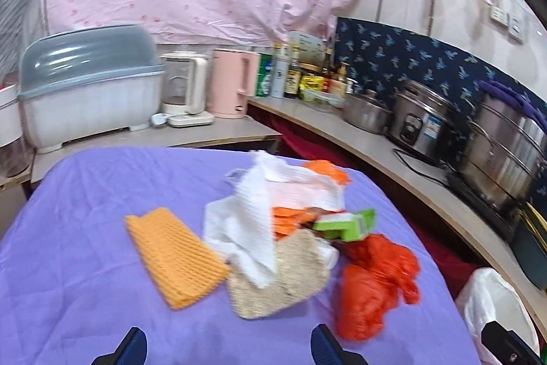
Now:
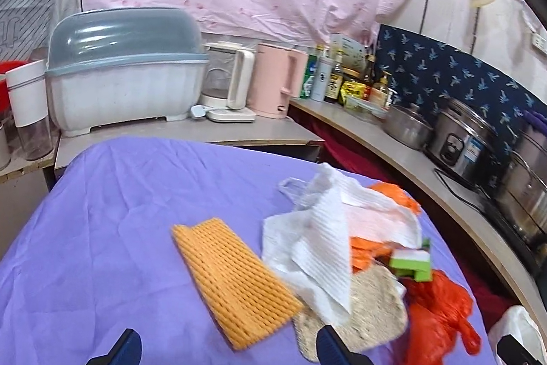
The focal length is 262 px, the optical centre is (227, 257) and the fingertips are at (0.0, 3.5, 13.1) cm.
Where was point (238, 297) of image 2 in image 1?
[176, 267]
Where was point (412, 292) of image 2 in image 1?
[350, 255]
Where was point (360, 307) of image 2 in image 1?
[286, 267]
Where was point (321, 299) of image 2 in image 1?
[248, 262]
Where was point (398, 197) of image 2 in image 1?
[326, 170]
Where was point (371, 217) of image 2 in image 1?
[294, 189]
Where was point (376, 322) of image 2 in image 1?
[302, 279]
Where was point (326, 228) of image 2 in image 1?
[248, 202]
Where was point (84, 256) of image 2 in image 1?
[55, 249]
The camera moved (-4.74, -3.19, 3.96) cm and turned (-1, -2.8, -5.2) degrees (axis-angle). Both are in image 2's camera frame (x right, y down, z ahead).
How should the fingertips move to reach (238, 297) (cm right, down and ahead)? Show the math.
Same point in image 1: (176, 267)
Lens distortion: small
With the camera's turn undone = (176, 267) rotated by (1, 2.8, 5.2) degrees = (189, 258)
Parallax in x = 189 - 238 = -49 px
Pixels from centre = 189 - 227 = -38 px
Depth = (focal length * move right - pixels from centre * move ahead) / parallax = (262 * (-4.74) - (-38) * 3.96) / (-49) = (-1241.88 - (-150.48)) / (-49) = -1091.4 / (-49) = 22.3 cm
Right of the camera = (x - centre x) * depth / focal length = (238 - 227) * 22.3 / 262 = 0.9 cm
Down from the camera = (y - centre y) * depth / focal length = (297 - 257) * 22.3 / 262 = 3.4 cm
From the fingertips = (right, down, depth) - fingertips = (0.9, 3.4, 22.3) - (0.0, 3.5, 13.1) = (0.9, -0.1, 9.2) cm
Between the fingers? no
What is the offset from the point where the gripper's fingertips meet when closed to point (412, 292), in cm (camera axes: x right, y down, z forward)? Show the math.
Same point in image 1: (350, 255)
Lens distortion: too large to triangulate
Depth: about 24.9 cm
Right of the camera: about 21.6 cm
Down from the camera: about 4.0 cm
From the fingertips = (right, down, depth) - fingertips = (21.6, 4.0, 24.9) - (0.0, 3.5, 13.1) = (21.6, 0.5, 11.8) cm
Between the fingers? no
